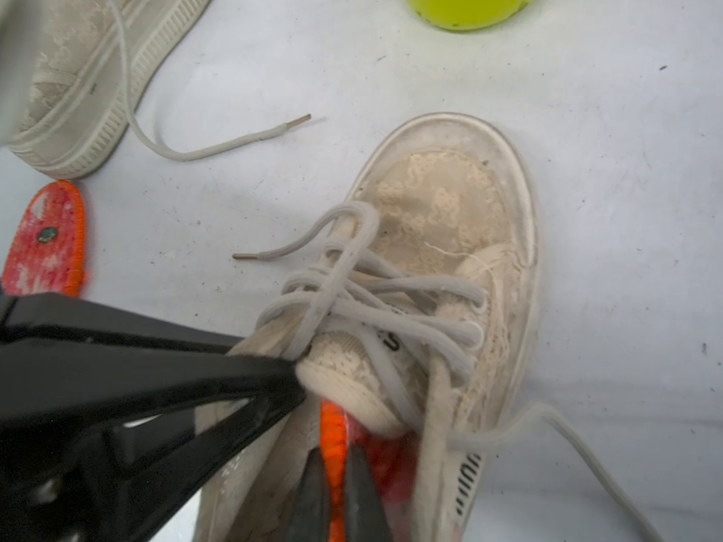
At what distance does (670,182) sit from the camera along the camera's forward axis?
0.591 feet

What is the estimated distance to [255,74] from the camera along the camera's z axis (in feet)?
0.849

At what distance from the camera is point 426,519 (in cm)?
8.4

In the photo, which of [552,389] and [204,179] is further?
[204,179]

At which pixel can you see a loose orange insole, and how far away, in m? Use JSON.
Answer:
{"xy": [47, 240], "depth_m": 0.243}

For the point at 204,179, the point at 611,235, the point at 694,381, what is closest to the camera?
the point at 694,381

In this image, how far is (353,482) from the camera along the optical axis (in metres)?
0.078

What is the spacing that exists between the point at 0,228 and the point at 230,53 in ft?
0.795

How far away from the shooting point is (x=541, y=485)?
15.4cm

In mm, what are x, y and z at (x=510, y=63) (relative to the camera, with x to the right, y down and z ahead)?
(90, -118, 216)

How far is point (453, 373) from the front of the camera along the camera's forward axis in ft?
0.329

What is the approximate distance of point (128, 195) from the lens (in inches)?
9.88

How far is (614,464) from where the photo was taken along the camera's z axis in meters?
0.152

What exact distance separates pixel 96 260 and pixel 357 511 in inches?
10.37

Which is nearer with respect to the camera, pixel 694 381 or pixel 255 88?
pixel 694 381

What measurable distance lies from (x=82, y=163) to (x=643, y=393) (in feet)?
1.223

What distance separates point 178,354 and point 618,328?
0.603ft

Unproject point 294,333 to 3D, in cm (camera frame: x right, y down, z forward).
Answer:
(-2.2, 1.9, 10.8)
